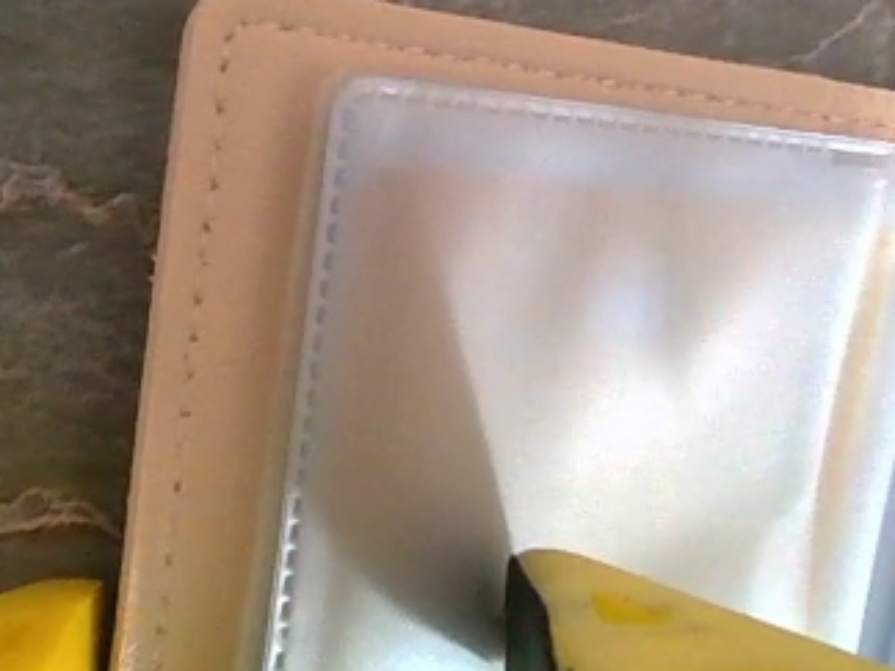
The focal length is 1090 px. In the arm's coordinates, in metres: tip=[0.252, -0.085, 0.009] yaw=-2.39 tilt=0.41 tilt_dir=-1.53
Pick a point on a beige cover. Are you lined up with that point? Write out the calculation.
Beige cover: at (266, 45)
Spot straight below the gripper: (323, 608)
Offset right in the image ≈ -0.004 m
Offset up in the image ≈ 0.049 m
Image right, in the arm's axes = (cos(yaw), sin(yaw)) = (cos(-2.39), sin(-2.39)) = (-0.731, -0.683)
Image up, in the arm's axes = (-sin(yaw), cos(yaw)) = (0.683, -0.731)
Move = offset right × image right + offset up × image up = -0.004 × (-0.731, -0.683) + 0.049 × (0.683, -0.731) = (0.036, -0.033) m
New position = tip + move = (0.252, -0.085) + (0.036, -0.033) = (0.288, -0.118) m
Distance to move = √(0.036² + (-0.033)²) = 0.049 m
Lined up (within 0.02 m)? 0.049 ≥ 0.02, so no
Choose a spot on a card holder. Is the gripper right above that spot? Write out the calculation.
Card holder: at (863, 390)
Spot straight below the gripper: (323, 608)
Offset right in the image ≈ 0.053 m
Offset up in the image ≈ 0.015 m
Image right, in the arm's axes = (cos(yaw), sin(yaw)) = (cos(-2.39), sin(-2.39)) = (-0.731, -0.683)
Image up, in the arm's axes = (-sin(yaw), cos(yaw)) = (0.683, -0.731)
Move = offset right × image right + offset up × image up = 0.053 × (-0.731, -0.683) + 0.015 × (0.683, -0.731) = (-0.028, -0.047) m
New position = tip + move = (0.252, -0.085) + (-0.028, -0.047) = (0.224, -0.132) m
Distance to move = √((-0.028)² + (-0.047)²) = 0.055 m
Lined up (within 0.02 m)? 0.055 ≥ 0.02, so no
